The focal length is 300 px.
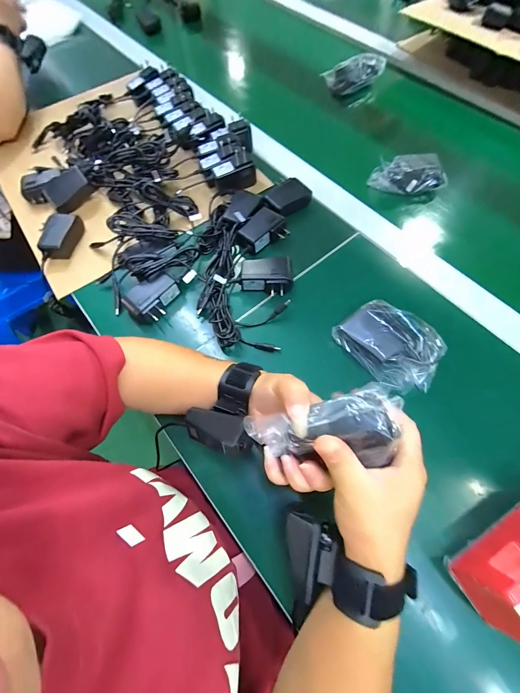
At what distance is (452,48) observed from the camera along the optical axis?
24.97 inches

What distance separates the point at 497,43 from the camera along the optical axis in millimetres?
563

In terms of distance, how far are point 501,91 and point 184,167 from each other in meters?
0.65

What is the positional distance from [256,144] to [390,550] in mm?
636

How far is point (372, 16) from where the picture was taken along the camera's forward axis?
2.976 ft

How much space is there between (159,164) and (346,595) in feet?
1.93

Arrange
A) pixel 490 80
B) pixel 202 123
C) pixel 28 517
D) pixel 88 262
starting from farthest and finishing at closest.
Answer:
1. pixel 490 80
2. pixel 202 123
3. pixel 88 262
4. pixel 28 517

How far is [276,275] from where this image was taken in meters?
0.40

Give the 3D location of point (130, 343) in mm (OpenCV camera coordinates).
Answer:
(-142, -3, 324)

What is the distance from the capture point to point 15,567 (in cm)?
14.9

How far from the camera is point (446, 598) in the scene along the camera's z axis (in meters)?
0.92

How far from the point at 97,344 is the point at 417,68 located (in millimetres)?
883

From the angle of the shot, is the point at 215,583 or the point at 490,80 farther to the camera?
the point at 490,80

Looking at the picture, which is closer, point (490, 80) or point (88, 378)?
point (88, 378)

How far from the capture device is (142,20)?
78.7 cm

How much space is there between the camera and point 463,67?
2.116 ft

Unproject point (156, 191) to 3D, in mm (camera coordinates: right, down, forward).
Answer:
(-160, -239, 456)

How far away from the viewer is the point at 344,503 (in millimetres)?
210

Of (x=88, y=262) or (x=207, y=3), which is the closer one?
(x=88, y=262)

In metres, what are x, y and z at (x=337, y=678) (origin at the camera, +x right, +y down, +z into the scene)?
(0.057, 0.245, 0.218)

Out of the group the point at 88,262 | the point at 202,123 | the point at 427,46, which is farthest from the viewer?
the point at 427,46

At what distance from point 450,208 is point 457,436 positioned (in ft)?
1.91

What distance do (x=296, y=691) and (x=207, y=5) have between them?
1601 millimetres
